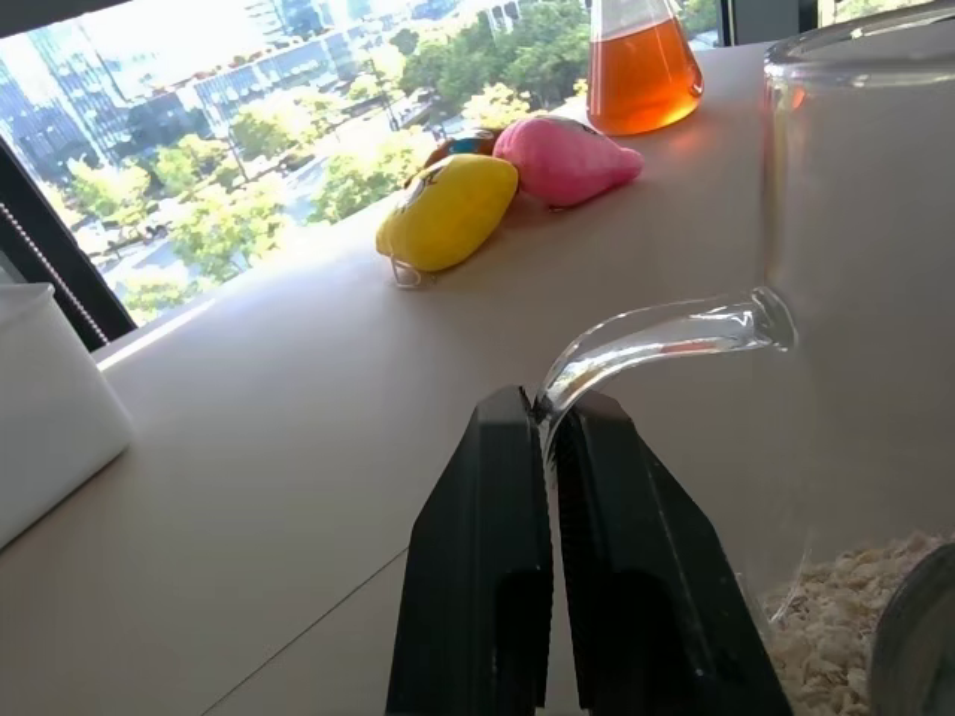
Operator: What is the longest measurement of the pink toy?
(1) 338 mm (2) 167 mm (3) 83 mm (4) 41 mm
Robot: (3) 83 mm
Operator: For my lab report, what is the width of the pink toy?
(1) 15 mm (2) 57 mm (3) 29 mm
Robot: (2) 57 mm
